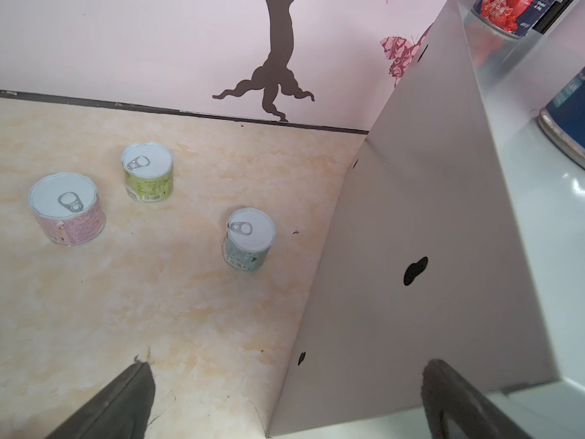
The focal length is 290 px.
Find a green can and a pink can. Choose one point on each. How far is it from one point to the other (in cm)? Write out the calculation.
Green can: at (145, 158), depth ~ 45.0 cm
Pink can: at (65, 204), depth ~ 37.0 cm
Gap across the image ~ 9.6 cm
Depth gap = 45.0 - 37.0 = 8.0 cm
Total distance = sqrt(gap across the image**2 + depth gap**2) = sqrt(9.6**2 + 8.0**2) = 12.5 cm
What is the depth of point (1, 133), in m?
0.466
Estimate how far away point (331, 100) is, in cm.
75.2
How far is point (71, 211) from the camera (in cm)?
36.6
